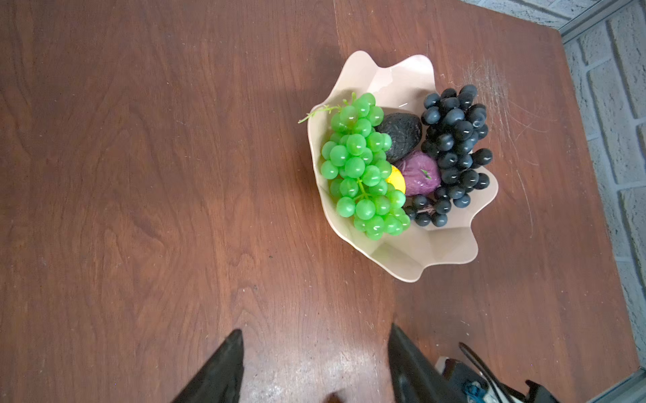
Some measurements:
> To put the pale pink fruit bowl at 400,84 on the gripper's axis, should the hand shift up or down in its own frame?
Up
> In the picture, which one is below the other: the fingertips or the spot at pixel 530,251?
The fingertips
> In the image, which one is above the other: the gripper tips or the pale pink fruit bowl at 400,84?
The pale pink fruit bowl at 400,84
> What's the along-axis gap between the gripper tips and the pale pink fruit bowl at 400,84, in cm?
26.4 cm
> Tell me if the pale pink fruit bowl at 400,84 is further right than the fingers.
Yes
